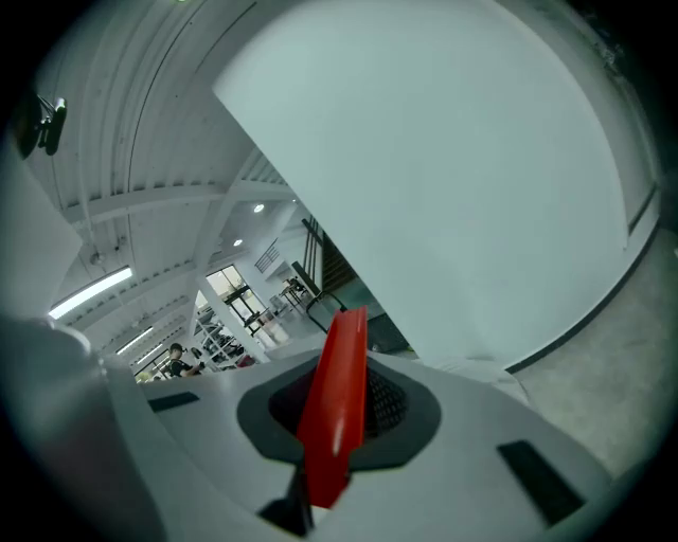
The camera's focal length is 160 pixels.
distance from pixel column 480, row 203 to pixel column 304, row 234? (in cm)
594.6
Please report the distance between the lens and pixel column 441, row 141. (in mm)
378
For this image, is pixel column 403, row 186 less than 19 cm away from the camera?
No
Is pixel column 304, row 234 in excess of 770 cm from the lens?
No
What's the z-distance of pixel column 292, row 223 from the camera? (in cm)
559.2
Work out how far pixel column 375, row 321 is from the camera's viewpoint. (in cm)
194.3
